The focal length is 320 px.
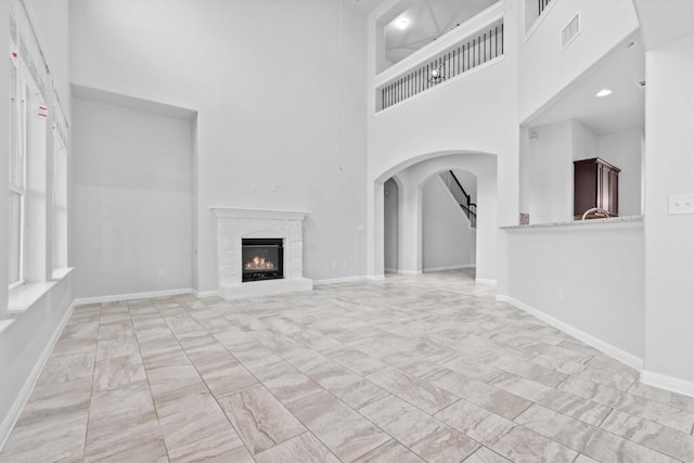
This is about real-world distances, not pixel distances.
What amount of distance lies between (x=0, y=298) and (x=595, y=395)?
3.46 m

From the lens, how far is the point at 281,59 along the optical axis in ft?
21.2

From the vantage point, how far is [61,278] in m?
3.24

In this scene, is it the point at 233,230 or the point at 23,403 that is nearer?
the point at 23,403

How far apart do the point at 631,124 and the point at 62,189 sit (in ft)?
30.5

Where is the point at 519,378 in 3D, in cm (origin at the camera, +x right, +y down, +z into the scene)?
(124, 106, 233)

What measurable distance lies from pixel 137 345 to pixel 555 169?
6.95 m

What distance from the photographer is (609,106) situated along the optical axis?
5.18 meters

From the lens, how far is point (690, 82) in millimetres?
2137

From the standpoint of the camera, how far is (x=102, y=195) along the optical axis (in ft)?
16.8

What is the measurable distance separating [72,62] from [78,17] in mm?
663

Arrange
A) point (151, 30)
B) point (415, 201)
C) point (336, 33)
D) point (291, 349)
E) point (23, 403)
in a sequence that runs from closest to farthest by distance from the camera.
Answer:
point (23, 403) → point (291, 349) → point (151, 30) → point (336, 33) → point (415, 201)

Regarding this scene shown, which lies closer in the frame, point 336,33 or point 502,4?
point 502,4

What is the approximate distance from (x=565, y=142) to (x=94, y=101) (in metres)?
7.95

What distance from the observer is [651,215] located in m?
2.29

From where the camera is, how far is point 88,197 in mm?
5000

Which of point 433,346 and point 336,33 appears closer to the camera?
point 433,346

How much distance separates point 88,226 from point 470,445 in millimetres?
5827

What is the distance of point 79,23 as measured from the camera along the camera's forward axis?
4645mm

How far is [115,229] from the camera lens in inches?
205

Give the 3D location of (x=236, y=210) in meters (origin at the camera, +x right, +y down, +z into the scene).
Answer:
(-1.94, -0.36, 5.73)

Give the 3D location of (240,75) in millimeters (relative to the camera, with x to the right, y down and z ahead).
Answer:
(-1969, -2879, 5984)

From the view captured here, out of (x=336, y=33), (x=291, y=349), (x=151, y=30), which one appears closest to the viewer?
(x=291, y=349)
